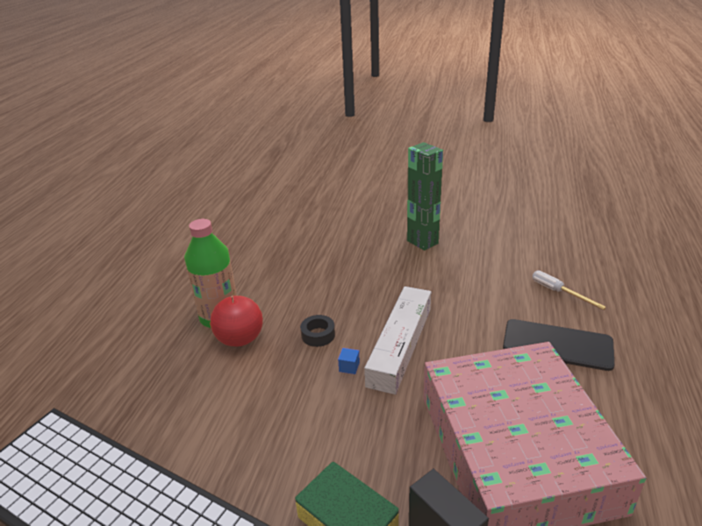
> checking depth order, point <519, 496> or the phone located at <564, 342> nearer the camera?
Point <519, 496>
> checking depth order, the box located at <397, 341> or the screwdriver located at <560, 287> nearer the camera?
The box
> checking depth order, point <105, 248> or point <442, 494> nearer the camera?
Point <442, 494>
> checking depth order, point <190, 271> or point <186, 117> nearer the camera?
Point <190, 271>
